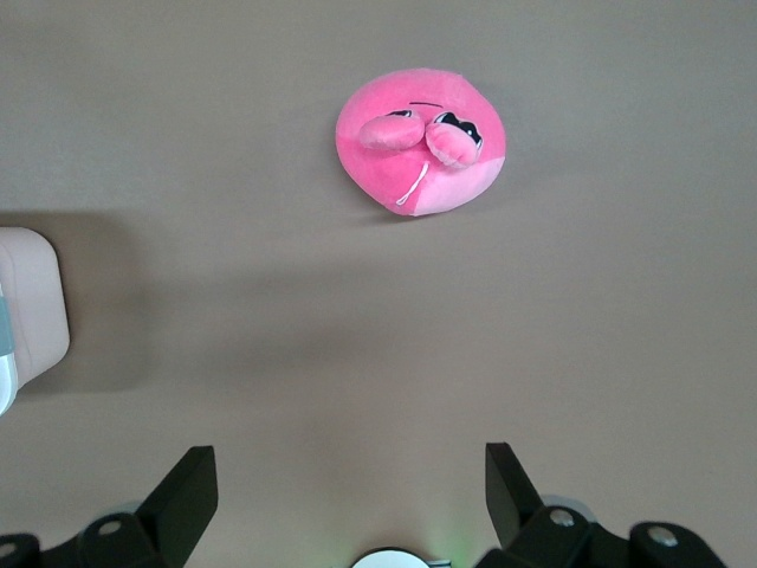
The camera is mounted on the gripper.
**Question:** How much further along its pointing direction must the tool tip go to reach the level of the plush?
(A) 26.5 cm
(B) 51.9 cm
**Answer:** A

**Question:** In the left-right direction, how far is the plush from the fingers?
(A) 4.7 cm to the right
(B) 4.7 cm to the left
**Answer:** A

